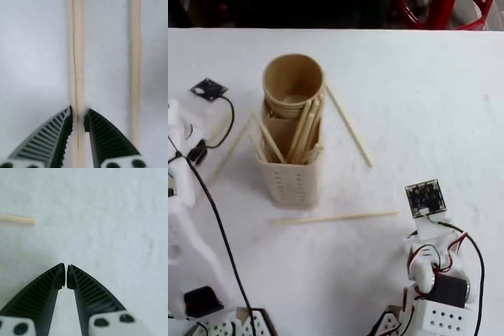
Query: Q: distance between the spot at pixel [137, 310] and the spot at pixel [43, 278] in mm? Reply in plain English.
Result: Roughly 183 mm.
Query: Estimate how far from the lens the spot at pixel [155, 307] is. (in mm) Reply in plain English.
Result: Looks like 258 mm.
Query: i need the depth for the spot at pixel [133, 199]
(in mm) Reply in plain English.
Result: I'd say 221 mm.
Query: Based on this photo, what's the distance between the spot at pixel [7, 173] and the spot at pixel [42, 213] in mm? Reply in plain English.
Result: Close to 51 mm.
Query: How much distance separates the camera from the spot at pixel [7, 173] in mm? Reply in plain English.
Result: The depth is 153 mm.
Query: The spot at pixel [137, 310] vs the spot at pixel [43, 278]: is the first one nearer the camera? (Y/N)
Result: N.
Query: Going by depth from the camera, is the spot at pixel [42, 213] the nearer one relative to the spot at pixel [75, 274]? (Y/N)
Result: N.
Query: How far from the spot at pixel [155, 307] is the spot at pixel [75, 274] in mm? Reply in plain English.
Result: The distance is about 194 mm.
